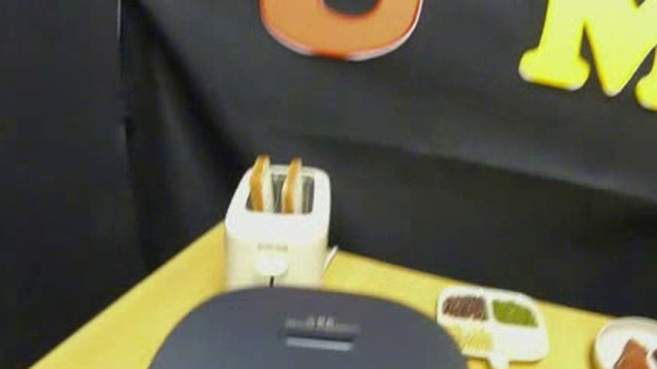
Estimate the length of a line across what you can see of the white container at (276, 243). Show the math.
Physical size ≈ 11.6 cm
Edge pixels: (225, 228), (328, 228)
Apparent size = 328 - 225 = 103 px
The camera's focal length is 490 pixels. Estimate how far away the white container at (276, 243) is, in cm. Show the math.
Depth = focal length · physical size / apparent size = 490 · 11.6 / 103 = 55.2 cm
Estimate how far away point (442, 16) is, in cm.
68.0
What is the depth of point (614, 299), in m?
0.81
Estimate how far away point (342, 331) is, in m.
0.32
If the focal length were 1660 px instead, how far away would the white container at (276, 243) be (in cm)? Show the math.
Depth = focal length · physical size / apparent size = 1660 · 11.6 / 103 = 187.0 cm
